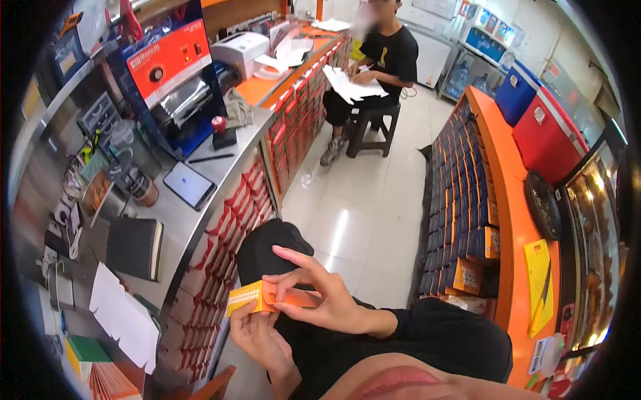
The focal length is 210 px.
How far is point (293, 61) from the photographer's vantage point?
2.302ft

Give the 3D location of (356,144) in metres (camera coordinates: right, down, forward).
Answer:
(0.252, -0.400, 1.483)

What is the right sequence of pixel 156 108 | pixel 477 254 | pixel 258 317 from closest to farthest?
pixel 258 317 < pixel 156 108 < pixel 477 254

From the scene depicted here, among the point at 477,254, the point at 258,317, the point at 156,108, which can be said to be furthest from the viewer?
the point at 477,254

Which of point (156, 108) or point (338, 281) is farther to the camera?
point (156, 108)

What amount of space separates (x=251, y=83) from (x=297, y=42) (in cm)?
34.8

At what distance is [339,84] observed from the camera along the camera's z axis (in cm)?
91.7

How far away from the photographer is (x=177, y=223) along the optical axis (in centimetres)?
37.6

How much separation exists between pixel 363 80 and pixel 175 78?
3.145ft

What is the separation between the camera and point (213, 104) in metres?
0.472

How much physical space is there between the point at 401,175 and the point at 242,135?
4.465 feet

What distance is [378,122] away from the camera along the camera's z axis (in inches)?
69.78

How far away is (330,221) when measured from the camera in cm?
129.7

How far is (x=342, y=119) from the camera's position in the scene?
121.2cm

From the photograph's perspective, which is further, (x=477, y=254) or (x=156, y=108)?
(x=477, y=254)

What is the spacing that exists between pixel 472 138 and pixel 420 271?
0.831m

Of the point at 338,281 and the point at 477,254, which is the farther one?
the point at 477,254

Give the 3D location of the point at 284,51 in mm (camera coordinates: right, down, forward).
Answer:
(-197, -747, 834)

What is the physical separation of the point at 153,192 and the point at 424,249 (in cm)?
130.4

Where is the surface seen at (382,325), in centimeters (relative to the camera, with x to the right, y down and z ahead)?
(9.4, 20.1, 26.7)

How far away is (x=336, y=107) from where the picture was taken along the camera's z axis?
44.96 inches

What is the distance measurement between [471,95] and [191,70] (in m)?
1.398

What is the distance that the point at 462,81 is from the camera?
1.968m
